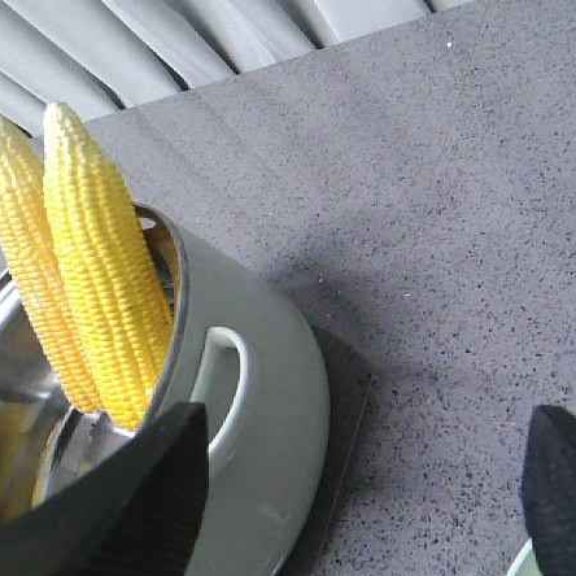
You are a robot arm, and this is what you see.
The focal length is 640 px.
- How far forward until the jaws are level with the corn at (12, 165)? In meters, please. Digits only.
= 0.244
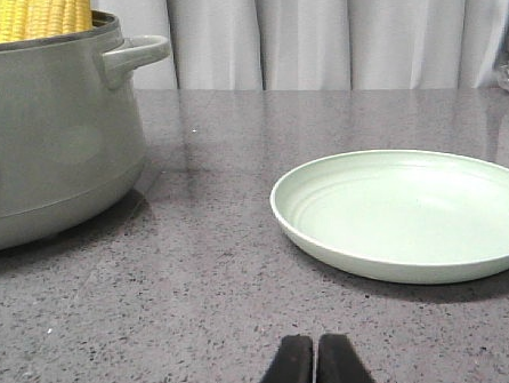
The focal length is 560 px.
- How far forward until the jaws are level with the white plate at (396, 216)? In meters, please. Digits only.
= 0.298
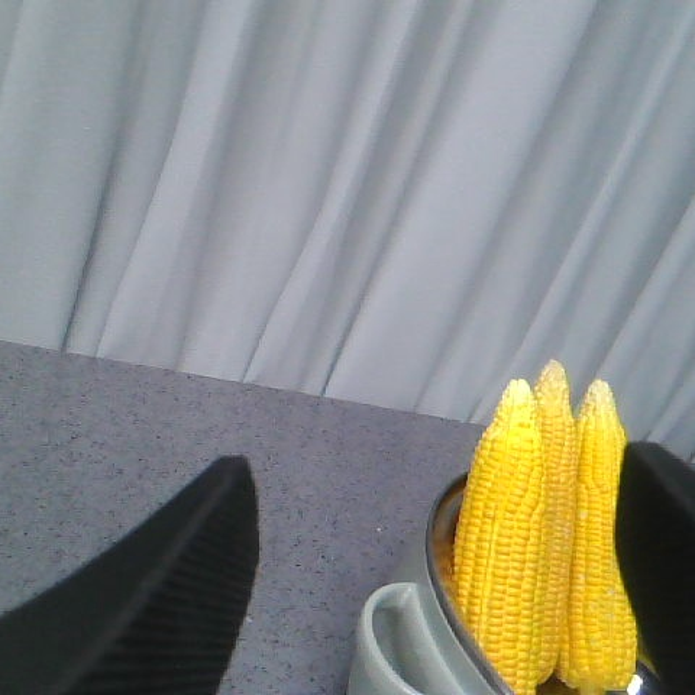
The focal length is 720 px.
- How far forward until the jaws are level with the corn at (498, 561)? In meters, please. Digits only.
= 0.183
